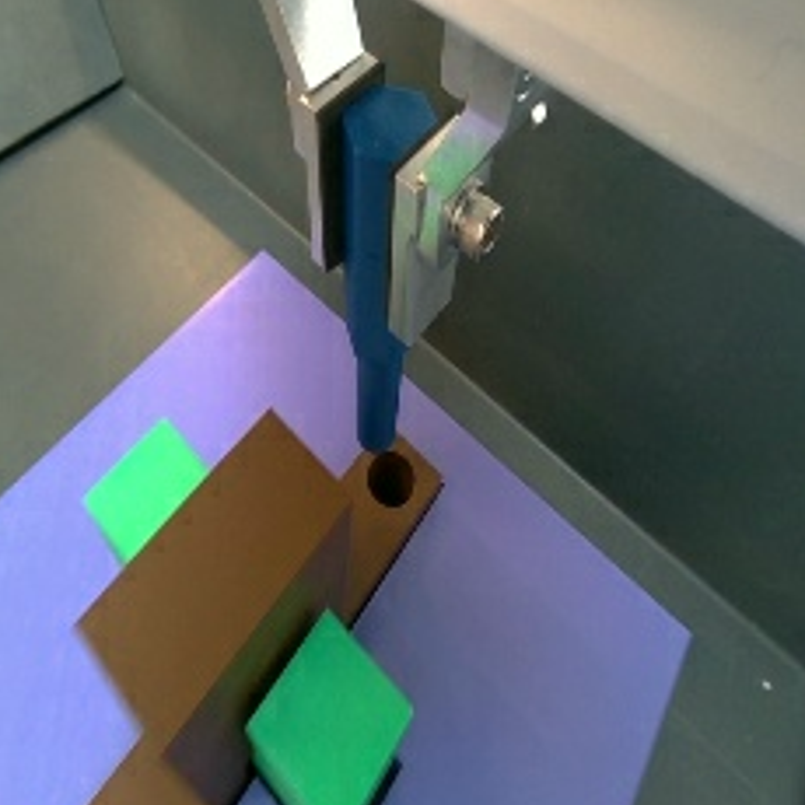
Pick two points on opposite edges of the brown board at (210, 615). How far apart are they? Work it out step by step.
Real size: about 4.6 cm
Endpoints: (133, 563), (284, 664)
Apparent size = sqrt((284 - 133)^2 + (664 - 563)^2) = 182 px
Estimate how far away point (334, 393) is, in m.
0.25
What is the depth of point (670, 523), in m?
0.27
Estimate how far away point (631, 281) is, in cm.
24.9
